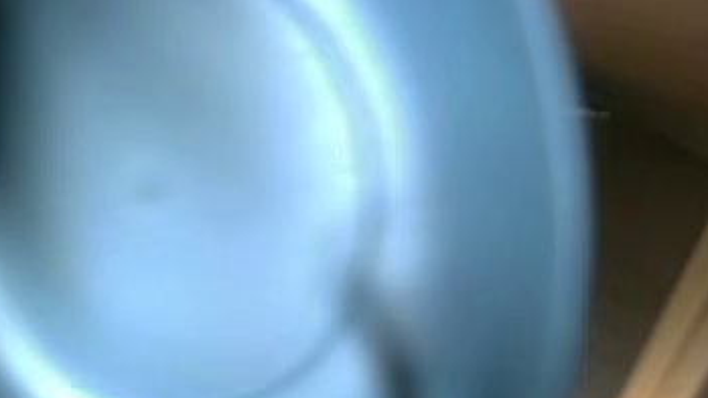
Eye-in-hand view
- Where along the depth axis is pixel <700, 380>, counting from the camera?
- 33.6 centimeters from the camera.
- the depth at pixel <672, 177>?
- Around 38.0 centimeters.
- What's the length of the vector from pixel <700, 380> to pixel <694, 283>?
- About 5.1 centimeters apart.
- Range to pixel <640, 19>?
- I'd say 42.7 centimeters.
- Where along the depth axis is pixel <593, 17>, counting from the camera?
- About 43.8 centimeters from the camera.
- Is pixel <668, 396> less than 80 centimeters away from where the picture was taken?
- yes
